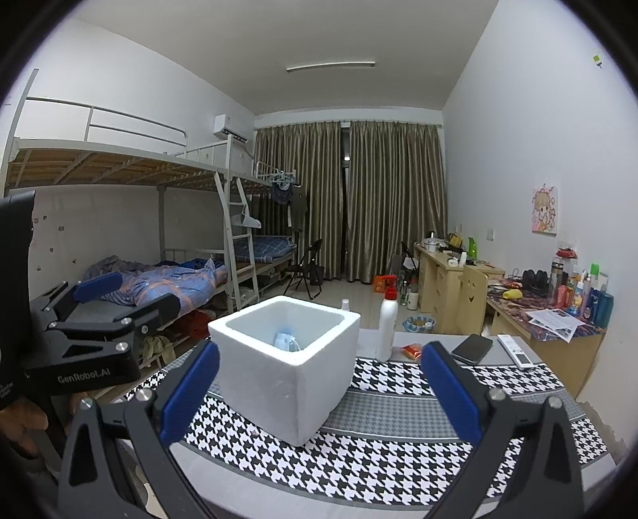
- Camera-to-black phone near (472, 348) range?
- 20.8 inches, roughly.
- Would you say the foam box near (285, 359) sits under 5 inches away from the camera?
- no
- The small orange packet near (412, 351) is how far from the camera?
- Roughly 20.9 inches.
- If you measured from the camera, would the spot at pixel (477, 321) or the spot at pixel (333, 387) be closer?
- the spot at pixel (333, 387)
- How far off is the white remote near (515, 351) from whoever took this picture?
- That's 18.3 inches.
- How far does the spot at pixel (249, 68) lie from the point of view of this shot?
- It's roughly 91.6 inches from the lens.
- From the camera's point of view, is the spot at pixel (451, 296) or the spot at pixel (339, 125) farther away?
- Probably the spot at pixel (339, 125).
- Say the depth of the spot at pixel (386, 170).
- 141.9 inches.
